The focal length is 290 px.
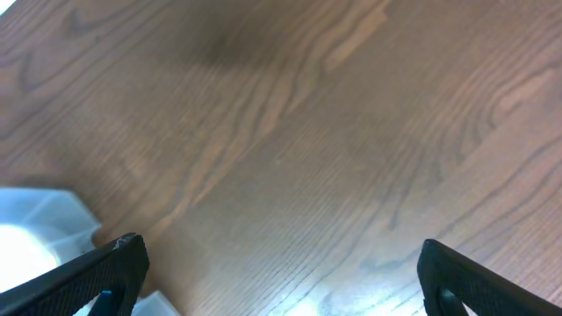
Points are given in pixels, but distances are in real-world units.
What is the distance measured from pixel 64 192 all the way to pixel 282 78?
0.295 metres

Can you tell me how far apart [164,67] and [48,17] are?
0.168 meters

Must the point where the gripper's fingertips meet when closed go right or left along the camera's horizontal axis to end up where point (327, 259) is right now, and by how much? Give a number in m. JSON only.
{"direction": "right", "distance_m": 0.056}

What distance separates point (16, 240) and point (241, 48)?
302 mm

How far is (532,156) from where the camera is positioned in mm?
318

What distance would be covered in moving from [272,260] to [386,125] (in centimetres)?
20.4

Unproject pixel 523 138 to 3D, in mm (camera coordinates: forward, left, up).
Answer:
(320, -278, 21)

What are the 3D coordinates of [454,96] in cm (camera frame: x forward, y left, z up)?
(32.7, -20.3, 7.0)

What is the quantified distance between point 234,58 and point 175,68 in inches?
2.93

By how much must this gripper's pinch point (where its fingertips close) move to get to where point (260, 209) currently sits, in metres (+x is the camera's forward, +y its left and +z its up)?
(0.236, 0.021, -0.026)

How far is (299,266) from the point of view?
0.325 m

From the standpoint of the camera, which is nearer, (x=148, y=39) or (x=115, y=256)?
(x=115, y=256)

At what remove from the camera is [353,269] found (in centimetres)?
32.2

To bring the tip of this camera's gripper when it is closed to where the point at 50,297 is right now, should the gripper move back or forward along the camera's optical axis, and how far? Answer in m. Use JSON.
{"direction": "back", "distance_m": 0.034}

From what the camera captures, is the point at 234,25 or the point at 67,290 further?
the point at 234,25

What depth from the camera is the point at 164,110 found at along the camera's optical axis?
344 mm

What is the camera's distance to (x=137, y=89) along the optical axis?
0.348m

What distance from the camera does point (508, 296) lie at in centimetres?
6.0

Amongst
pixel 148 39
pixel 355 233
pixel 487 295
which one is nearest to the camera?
pixel 487 295

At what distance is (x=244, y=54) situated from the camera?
343 millimetres

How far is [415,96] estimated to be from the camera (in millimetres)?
329

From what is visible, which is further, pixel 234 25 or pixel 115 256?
pixel 234 25

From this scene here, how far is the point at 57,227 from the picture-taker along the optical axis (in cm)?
31.2

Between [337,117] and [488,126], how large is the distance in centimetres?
17.2

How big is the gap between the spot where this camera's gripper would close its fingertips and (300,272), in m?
0.251

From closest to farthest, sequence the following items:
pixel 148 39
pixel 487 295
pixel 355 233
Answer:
pixel 487 295 < pixel 355 233 < pixel 148 39

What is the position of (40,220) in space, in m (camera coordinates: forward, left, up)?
(0.315, 0.266, -0.071)
